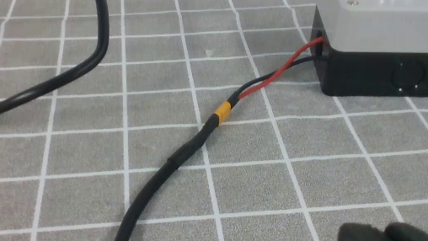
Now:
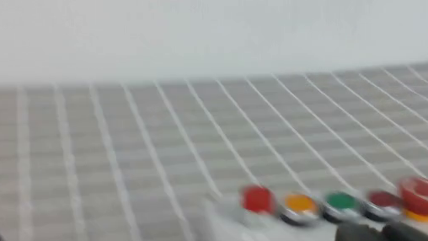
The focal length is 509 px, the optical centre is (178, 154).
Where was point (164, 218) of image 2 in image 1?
[271, 8]
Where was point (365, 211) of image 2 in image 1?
out of view
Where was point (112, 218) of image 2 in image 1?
[213, 4]
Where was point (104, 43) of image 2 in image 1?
out of view
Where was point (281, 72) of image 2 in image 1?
out of view
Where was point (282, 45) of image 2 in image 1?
out of view
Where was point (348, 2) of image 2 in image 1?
out of view
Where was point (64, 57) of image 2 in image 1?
out of view
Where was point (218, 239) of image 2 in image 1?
out of view
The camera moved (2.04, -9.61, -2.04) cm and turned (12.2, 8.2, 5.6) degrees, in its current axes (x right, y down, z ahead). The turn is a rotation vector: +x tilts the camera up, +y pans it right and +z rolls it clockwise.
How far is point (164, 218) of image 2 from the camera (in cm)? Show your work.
Same point in image 1: (271, 8)
Lens distortion: small
With the camera's turn undone = (271, 8) rotated by (-12.2, -8.2, -5.6) degrees = (186, 117)
Disparity in y = 117 - 218 = -101 px
Pixels from centre = 117 - 154 = -37 px
Depth = (focal length * move down - pixels from centre * move ahead) / disparity = (509 * (-9.61) - (-37) * (-2.04)) / (-101) = (-4891.49 - 75.48) / (-101) = -4966.97 / (-101) = 49.2 cm
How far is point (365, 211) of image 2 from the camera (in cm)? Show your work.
Same point in image 1: out of view, so can't triangulate
Depth ~ 38.7 cm
